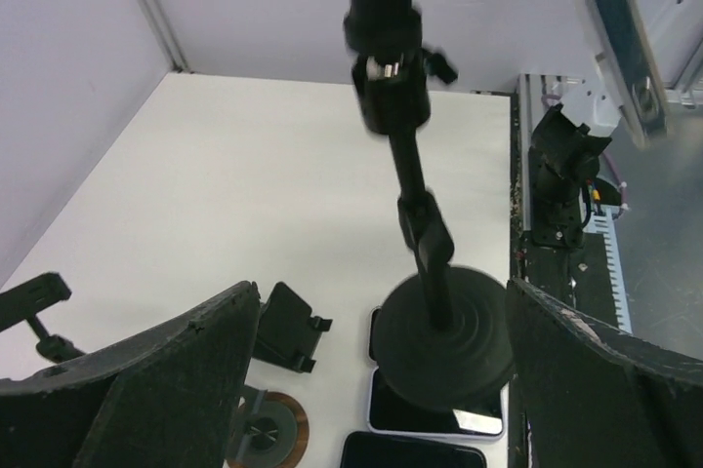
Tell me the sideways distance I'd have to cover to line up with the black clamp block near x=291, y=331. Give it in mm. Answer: My estimate is 104 millimetres to the left.
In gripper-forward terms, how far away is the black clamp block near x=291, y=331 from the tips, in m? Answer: About 0.139 metres.
